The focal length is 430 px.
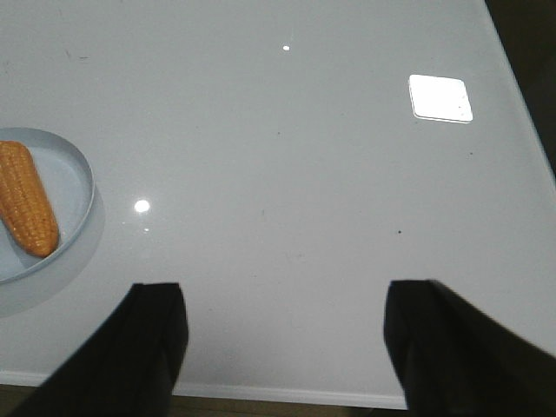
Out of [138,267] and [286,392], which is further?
[138,267]

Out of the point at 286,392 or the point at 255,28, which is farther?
the point at 255,28

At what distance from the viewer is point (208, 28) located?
0.632m

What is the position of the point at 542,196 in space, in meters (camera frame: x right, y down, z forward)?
(0.323, -0.002, 0.522)

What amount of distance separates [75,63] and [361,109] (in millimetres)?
380

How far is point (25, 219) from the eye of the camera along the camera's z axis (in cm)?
39.4

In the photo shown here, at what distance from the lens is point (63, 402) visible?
70 millimetres

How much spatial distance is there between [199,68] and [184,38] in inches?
2.59

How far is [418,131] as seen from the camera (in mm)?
561

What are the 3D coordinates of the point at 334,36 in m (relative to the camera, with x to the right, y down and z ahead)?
(0.091, -0.247, 0.654)

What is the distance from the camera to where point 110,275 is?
0.409m

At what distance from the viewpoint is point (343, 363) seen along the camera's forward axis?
387 millimetres

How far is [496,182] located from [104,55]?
1.736 ft

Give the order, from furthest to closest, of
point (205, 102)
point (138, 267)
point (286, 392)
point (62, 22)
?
1. point (62, 22)
2. point (205, 102)
3. point (138, 267)
4. point (286, 392)

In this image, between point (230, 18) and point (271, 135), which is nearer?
point (271, 135)

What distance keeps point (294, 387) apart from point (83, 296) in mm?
207

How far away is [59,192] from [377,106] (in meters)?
0.403

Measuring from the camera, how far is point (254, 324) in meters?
0.398

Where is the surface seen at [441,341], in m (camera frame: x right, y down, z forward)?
(0.033, 0.029, 0.086)

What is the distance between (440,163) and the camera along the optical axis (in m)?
0.533

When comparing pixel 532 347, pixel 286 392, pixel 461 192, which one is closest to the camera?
pixel 532 347

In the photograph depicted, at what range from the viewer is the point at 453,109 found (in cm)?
59.1

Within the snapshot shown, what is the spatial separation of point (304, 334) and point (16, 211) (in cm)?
28.8
